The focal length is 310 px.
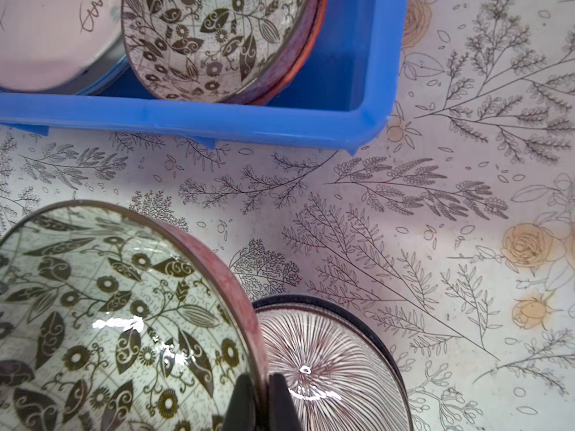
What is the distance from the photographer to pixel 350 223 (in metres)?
0.224

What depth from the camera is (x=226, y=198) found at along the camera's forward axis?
9.33 inches

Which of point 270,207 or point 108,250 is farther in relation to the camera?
point 270,207

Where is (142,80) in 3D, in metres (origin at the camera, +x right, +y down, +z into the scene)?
(-0.080, -0.070, 0.165)

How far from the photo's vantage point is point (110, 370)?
139 millimetres

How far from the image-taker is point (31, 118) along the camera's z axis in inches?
5.86

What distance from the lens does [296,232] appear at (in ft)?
0.754

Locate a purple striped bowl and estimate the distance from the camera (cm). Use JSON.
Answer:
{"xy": [342, 407], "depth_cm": 19.8}

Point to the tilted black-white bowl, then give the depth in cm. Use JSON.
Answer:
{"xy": [111, 345], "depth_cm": 14.0}

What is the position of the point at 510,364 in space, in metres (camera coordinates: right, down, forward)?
(0.141, 0.089, 0.211)

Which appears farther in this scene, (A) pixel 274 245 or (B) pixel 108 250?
(A) pixel 274 245

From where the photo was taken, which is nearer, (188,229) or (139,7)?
(139,7)

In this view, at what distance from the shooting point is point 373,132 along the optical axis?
12.6 cm

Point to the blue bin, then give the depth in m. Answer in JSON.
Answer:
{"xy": [160, 114], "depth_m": 0.138}

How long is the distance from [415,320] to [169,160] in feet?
0.697

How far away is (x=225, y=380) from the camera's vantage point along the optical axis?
130 millimetres

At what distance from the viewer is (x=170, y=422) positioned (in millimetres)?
134

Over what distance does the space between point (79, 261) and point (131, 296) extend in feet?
0.096

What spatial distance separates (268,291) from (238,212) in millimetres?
60

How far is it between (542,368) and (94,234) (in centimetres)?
26.4
